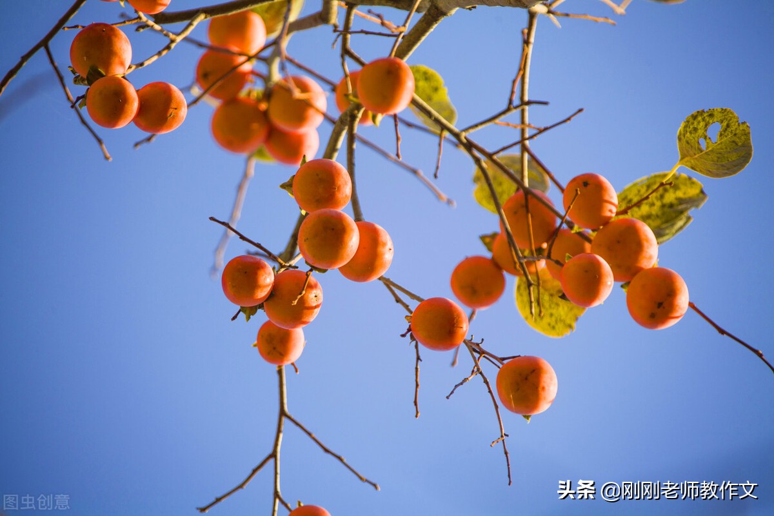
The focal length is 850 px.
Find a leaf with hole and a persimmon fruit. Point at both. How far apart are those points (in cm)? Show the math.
Leaf with hole: pixel (717, 150), depth: about 75.4 cm
Persimmon fruit: pixel (657, 298), depth: about 66.7 cm
Difference in the image plane: about 15.2 cm
Depth difference = 75.4 - 66.7 = 8.7 cm
Distance = sqrt(difference in the image plane^2 + depth difference^2) = sqrt(15.2^2 + 8.7^2) = 17.5 cm
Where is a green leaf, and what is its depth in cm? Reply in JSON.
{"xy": [663, 202], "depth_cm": 76.4}
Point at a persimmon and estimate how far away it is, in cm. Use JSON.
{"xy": [626, 247], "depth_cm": 68.8}
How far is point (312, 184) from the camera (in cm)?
67.2
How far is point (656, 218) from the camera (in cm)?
75.8
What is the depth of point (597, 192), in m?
0.713
